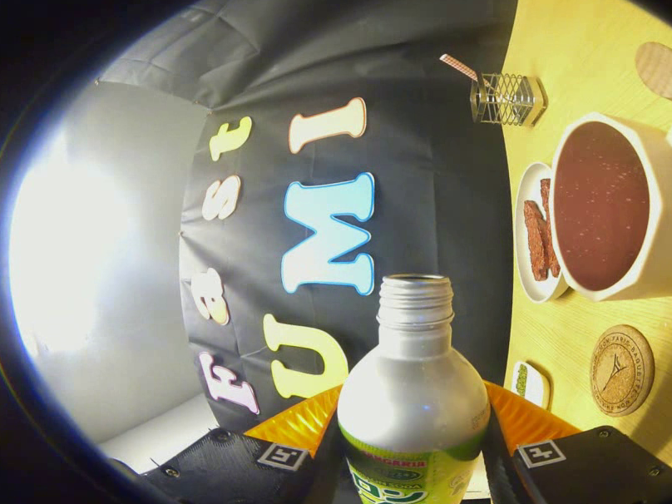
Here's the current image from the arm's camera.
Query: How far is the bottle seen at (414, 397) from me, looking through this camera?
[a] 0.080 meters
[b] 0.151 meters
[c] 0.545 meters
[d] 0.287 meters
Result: [a] 0.080 meters
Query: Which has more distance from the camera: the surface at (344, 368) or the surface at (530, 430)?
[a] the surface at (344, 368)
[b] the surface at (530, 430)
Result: [a] the surface at (344, 368)
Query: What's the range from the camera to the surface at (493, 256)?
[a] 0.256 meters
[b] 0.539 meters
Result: [b] 0.539 meters
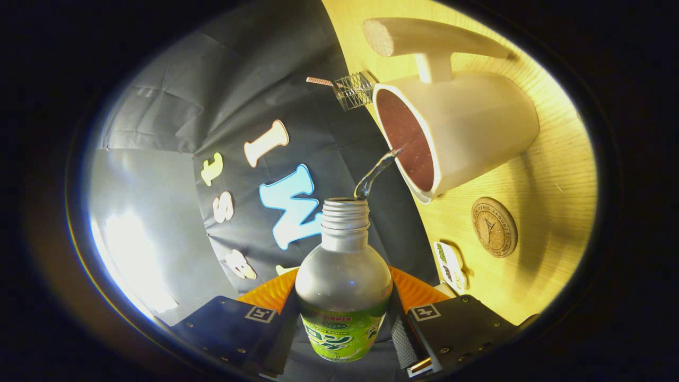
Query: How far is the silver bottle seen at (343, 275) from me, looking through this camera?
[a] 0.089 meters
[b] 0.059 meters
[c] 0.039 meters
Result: [a] 0.089 meters
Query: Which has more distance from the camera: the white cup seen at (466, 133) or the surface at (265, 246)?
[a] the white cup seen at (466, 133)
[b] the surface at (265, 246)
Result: [b] the surface at (265, 246)
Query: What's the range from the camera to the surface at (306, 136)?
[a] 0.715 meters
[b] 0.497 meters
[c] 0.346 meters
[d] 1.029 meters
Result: [a] 0.715 meters
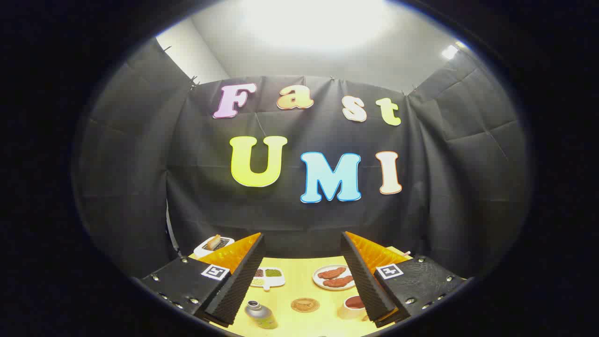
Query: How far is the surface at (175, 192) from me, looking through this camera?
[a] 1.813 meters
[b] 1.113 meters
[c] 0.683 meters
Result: [c] 0.683 meters
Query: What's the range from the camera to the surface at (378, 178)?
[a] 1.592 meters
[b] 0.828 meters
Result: [b] 0.828 meters
